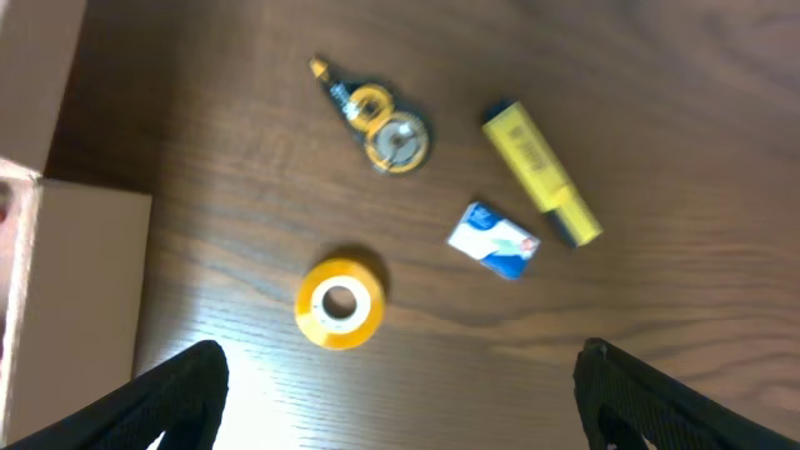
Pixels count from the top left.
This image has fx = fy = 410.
Project the fingertip-to-small blue-and-white packet @ (x=495, y=240) vector onto the approach axis: how long is it? [cm]

16.9 centimetres

Project the fingertip-to-yellow tape roll @ (x=338, y=304) vector onto the approach axis: how long is it? [cm]

15.2 centimetres

Project the fingertip-to-yellow highlighter @ (x=539, y=174) vector onto the approach axis: how long is it? [cm]

19.2 centimetres

